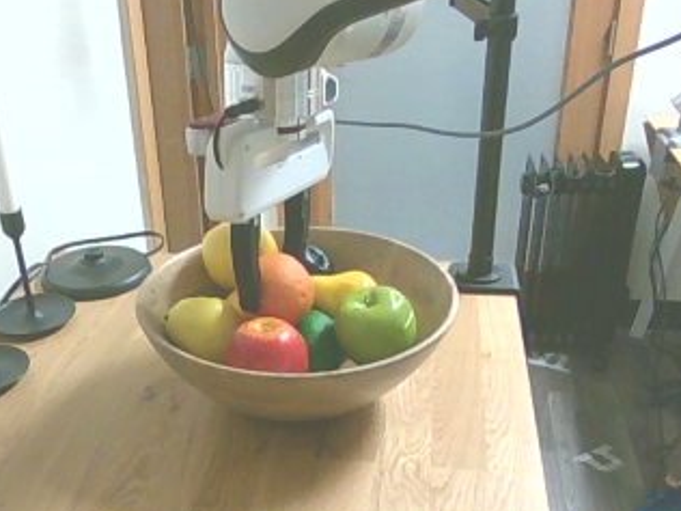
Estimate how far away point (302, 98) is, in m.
0.732
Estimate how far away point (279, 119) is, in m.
0.733
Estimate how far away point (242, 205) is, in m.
0.717
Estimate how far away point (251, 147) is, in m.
0.712
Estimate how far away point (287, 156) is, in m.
0.776
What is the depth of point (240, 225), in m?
0.757
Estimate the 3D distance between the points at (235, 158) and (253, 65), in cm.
9.4
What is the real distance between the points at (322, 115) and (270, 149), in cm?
8.4
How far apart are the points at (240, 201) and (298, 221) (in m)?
0.146
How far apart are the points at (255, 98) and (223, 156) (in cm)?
6.6
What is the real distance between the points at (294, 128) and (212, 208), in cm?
10.9
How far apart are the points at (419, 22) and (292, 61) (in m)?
0.139
